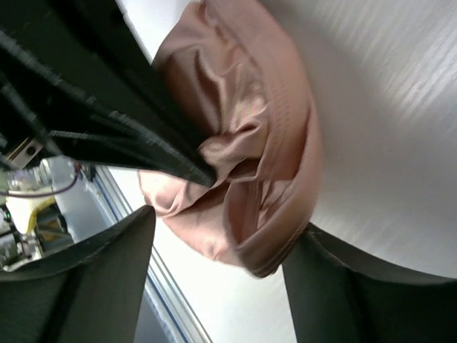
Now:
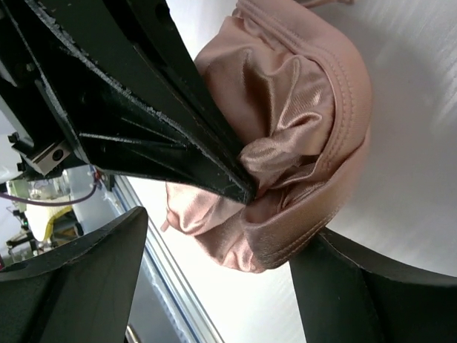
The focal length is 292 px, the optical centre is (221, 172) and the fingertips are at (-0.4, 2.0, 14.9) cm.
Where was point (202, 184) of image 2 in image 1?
[170, 172]
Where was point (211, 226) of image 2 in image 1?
[182, 208]
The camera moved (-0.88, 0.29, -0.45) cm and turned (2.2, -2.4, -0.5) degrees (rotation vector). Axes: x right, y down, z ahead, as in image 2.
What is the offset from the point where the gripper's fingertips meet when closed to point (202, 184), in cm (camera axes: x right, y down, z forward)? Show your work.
Match in image 1: (170, 172)
Lens distortion: small
Corrected for the turn = (170, 172) rotated by (-2.2, 2.4, 0.5) degrees = (182, 183)
Shift in x = 182 - 202 = -20 px
Pixels from centre = 182 - 221 = -39 px
Depth = (focal length * move right - pixels from centre * move ahead) / shift = (292 * (-0.88) - (-39) * (-0.45)) / (-20) = (-256.96 - 17.55) / (-20) = -274.51 / (-20) = 13.7 cm
Right of the camera = (x - centre x) * depth / focal length = (202 - 221) * 13.7 / 292 = -0.9 cm
Down from the camera = (y - centre y) * depth / focal length = (184 - 172) * 13.7 / 292 = 0.6 cm
From the fingertips = (right, down, depth) - fingertips = (-0.9, 0.6, 13.7) - (-0.4, 2.0, 14.9) = (-0.5, -1.4, -1.2) cm
Between the fingers? maybe
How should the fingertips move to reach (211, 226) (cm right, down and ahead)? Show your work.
Match in image 1: (182, 208)
Lens distortion: small
Corrected for the turn = (182, 208) rotated by (-2.2, 2.4, 0.5) degrees = (194, 219)
Shift in x = 194 - 211 = -17 px
Pixels from centre = 194 - 221 = -27 px
Depth = (focal length * move right - pixels from centre * move ahead) / shift = (292 * (-0.88) - (-27) * (-0.45)) / (-17) = (-256.96 - 12.15) / (-17) = -269.11 / (-17) = 15.8 cm
Right of the camera = (x - centre x) * depth / focal length = (211 - 221) * 15.8 / 292 = -0.5 cm
Down from the camera = (y - centre y) * depth / focal length = (226 - 172) * 15.8 / 292 = 2.9 cm
From the fingertips = (right, down, depth) - fingertips = (-0.5, 2.9, 15.8) - (-0.4, 2.0, 14.9) = (-0.1, 0.9, 0.9) cm
Between the fingers? maybe
